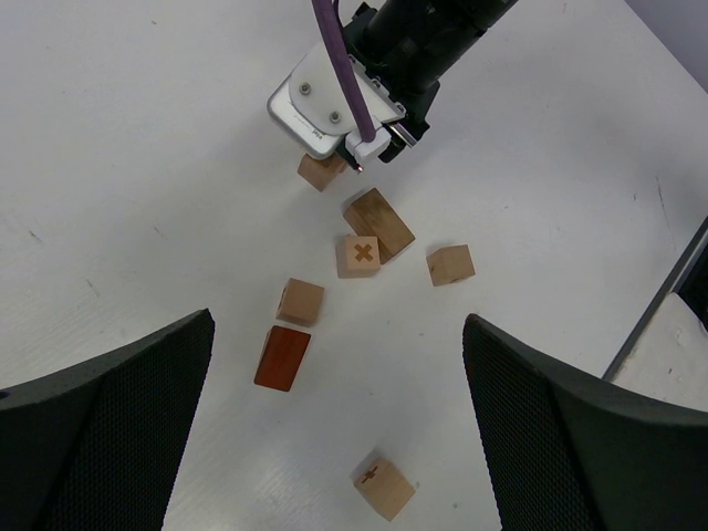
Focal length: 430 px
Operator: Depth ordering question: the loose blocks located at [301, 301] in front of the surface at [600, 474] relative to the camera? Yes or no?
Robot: No.
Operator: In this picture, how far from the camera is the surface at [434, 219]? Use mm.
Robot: Approx. 433 mm.
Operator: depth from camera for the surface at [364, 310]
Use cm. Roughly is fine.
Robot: Approx. 39 cm.
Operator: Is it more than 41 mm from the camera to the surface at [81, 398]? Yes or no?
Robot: Yes.
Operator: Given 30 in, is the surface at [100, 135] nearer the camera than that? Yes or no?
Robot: Yes.
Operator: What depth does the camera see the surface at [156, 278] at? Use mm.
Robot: Approx. 342 mm.
